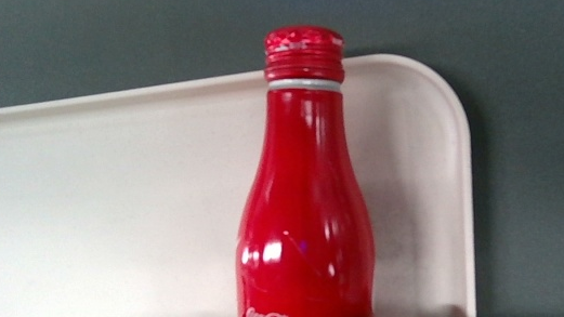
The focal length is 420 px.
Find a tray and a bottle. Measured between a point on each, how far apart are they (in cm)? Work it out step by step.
Tray: pixel (117, 190), depth ≈ 22.5 cm
Bottle: pixel (304, 250), depth ≈ 13.4 cm
Offset across the image ≈ 11.1 cm
Depth offset = 22.5 - 13.4 = 9.1 cm
Straight-line distance = sqrt(offset across the image^2 + depth offset^2) = sqrt(11.1^2 + 9.1^2) = 14.4 cm
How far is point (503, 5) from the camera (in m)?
0.17
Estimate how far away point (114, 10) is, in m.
0.22
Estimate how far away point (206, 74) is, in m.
0.21
